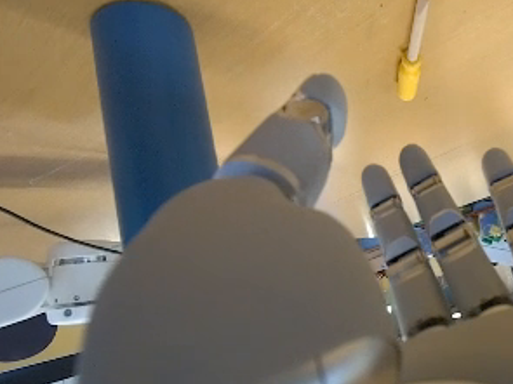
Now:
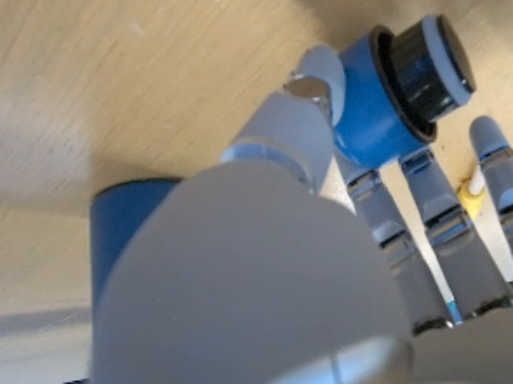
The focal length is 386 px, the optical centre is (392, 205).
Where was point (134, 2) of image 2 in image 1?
out of view
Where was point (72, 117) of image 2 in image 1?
out of view
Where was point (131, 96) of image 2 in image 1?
out of view
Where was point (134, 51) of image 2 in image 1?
out of view
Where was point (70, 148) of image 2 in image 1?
out of view
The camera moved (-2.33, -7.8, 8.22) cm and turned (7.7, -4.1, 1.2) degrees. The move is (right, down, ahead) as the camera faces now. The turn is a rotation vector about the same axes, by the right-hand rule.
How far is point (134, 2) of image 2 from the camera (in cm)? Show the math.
Match in image 1: out of view, so can't triangulate
Depth ≈ 12.7 cm
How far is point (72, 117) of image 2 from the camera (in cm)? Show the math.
Match in image 1: out of view, so can't triangulate
Depth ≈ 16.4 cm
